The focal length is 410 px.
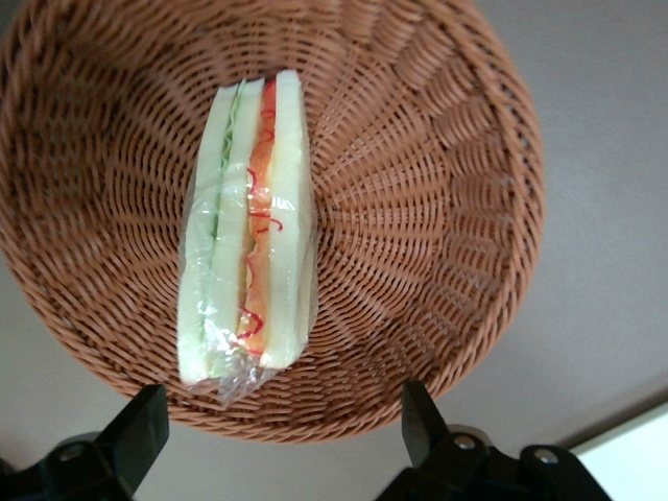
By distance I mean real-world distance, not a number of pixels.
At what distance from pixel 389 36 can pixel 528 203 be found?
0.356ft

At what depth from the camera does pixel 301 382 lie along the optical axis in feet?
0.943

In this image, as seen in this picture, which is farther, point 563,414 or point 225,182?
point 563,414

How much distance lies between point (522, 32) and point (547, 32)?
0.045ft

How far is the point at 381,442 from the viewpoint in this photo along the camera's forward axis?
0.347m

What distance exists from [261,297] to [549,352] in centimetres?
24.7

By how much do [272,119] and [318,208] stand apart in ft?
0.210

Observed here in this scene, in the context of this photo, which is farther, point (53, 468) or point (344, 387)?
point (344, 387)

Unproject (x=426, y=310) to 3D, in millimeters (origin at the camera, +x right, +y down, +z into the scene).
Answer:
(58, 36, 264)

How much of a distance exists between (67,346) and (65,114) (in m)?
0.136

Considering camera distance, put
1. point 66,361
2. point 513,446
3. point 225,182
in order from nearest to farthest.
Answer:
point 225,182 < point 66,361 < point 513,446

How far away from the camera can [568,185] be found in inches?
10.08

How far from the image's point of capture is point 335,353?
292 mm

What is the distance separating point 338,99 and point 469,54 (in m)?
0.073

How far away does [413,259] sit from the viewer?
0.260 metres

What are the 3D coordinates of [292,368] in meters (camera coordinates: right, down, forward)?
(-0.032, 0.082, 0.294)

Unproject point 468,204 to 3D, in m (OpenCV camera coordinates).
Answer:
(0.076, -0.030, 0.235)

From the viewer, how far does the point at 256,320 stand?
6.32 inches

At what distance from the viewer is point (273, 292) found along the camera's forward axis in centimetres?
16.5

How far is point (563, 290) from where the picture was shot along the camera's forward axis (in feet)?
0.938

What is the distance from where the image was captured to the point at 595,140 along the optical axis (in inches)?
9.63

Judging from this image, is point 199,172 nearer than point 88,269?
Yes

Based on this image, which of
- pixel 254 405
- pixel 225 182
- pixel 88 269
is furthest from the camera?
pixel 254 405
